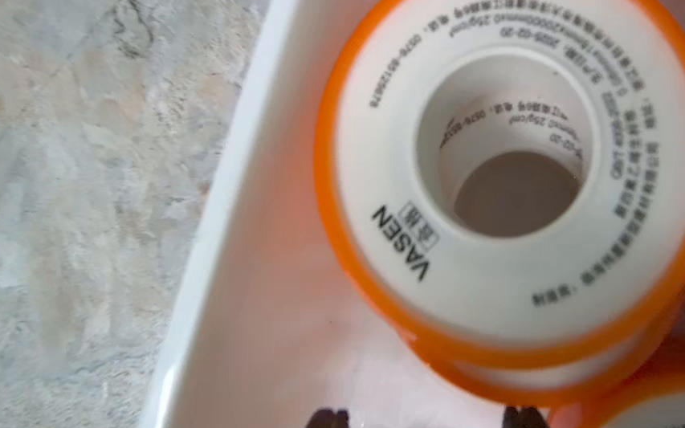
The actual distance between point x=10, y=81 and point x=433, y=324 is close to 7 inches.
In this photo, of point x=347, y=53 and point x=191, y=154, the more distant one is point x=191, y=154.
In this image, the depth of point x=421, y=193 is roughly 4 inches.
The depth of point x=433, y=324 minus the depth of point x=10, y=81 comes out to -4 inches.
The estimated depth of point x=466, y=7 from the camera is 4 inches.
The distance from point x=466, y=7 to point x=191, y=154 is 4 inches.
